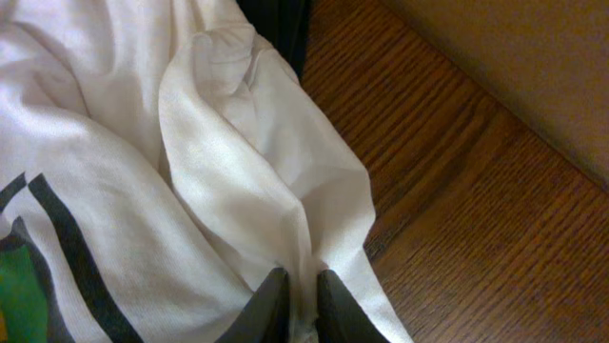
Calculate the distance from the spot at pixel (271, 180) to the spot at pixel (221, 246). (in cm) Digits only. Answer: 2.8
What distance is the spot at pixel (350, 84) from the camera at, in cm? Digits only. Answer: 12.6
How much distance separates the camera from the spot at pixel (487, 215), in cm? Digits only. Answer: 11.5
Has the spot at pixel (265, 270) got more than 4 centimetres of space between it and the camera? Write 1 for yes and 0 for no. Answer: 1
